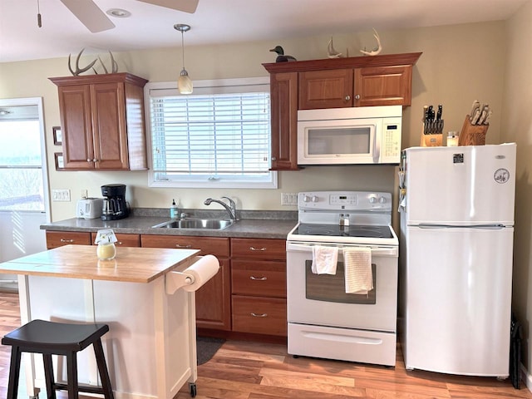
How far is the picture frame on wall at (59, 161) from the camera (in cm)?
374.4
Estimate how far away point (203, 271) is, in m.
1.94
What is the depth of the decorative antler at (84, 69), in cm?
325.6
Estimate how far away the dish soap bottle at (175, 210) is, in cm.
344.5
